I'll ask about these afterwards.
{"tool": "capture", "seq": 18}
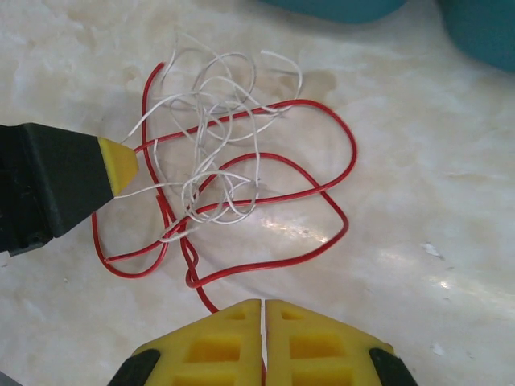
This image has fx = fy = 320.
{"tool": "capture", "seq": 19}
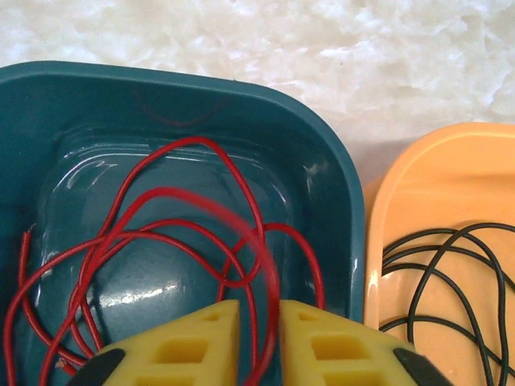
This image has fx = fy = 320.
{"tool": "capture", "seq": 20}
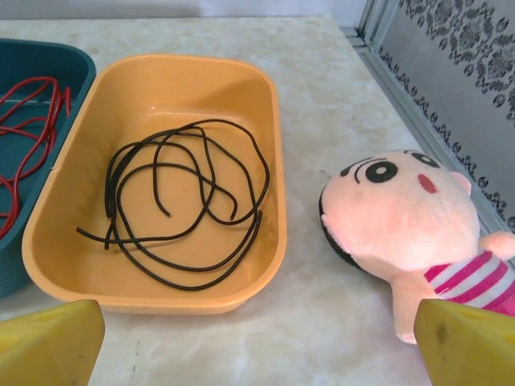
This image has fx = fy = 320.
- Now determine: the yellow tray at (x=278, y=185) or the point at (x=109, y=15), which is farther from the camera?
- Comparing how far the yellow tray at (x=278, y=185) and the point at (x=109, y=15) are from the camera, the farther is the point at (x=109, y=15).
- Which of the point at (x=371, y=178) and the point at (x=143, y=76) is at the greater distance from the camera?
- Measured from the camera, the farther of the point at (x=371, y=178) and the point at (x=143, y=76) is the point at (x=143, y=76).
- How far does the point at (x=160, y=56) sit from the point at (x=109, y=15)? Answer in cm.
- The distance separating the point at (x=109, y=15) and the point at (x=160, y=56) is roughly 23.2 cm.
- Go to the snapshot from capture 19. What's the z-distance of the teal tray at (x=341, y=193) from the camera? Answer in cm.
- The camera sees the teal tray at (x=341, y=193) at a depth of 12.4 cm.
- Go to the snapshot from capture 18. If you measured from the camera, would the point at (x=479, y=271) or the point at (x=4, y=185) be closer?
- Comparing the point at (x=479, y=271) with the point at (x=4, y=185), the nearer to the camera is the point at (x=4, y=185).
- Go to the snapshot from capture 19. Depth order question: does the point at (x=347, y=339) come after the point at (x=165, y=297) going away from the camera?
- Nope
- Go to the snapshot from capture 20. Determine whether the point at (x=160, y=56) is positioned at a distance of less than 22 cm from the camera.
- Nope
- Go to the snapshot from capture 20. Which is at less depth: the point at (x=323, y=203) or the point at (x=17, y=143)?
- From the camera's viewpoint, the closer of the point at (x=323, y=203) and the point at (x=17, y=143) is the point at (x=323, y=203).
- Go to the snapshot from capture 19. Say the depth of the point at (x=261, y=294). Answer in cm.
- From where the picture was taken, the point at (x=261, y=294) is about 17.2 cm away.
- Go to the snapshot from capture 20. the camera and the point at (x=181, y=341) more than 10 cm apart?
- Yep
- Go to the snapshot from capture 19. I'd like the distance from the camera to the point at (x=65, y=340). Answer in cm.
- In camera coordinates, the point at (x=65, y=340) has a depth of 16.0 cm.
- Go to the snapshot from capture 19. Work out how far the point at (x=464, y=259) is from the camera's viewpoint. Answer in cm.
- The point at (x=464, y=259) appears at a camera distance of 18.5 cm.
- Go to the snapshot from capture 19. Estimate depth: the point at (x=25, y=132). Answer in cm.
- From where the picture was taken, the point at (x=25, y=132) is about 13.4 cm away.
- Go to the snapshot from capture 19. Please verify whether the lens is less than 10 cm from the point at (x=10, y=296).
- Nope
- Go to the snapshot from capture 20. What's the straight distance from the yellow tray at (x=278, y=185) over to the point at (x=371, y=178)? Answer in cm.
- From the yellow tray at (x=278, y=185) to the point at (x=371, y=178) it is 6.6 cm.
